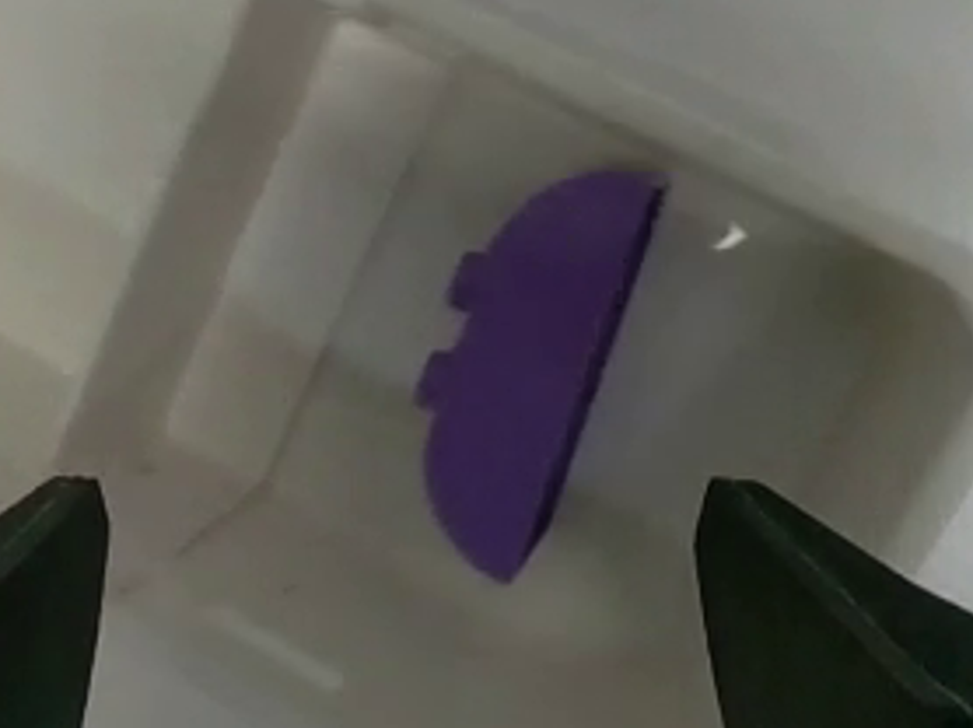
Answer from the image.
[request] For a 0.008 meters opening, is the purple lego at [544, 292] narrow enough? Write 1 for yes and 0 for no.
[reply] 0
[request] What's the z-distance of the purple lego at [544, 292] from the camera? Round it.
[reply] The purple lego at [544, 292] has a depth from the camera of 0.20 meters.
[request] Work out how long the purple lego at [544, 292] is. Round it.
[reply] The longest visible dimension of the purple lego at [544, 292] is 0.06 meters.
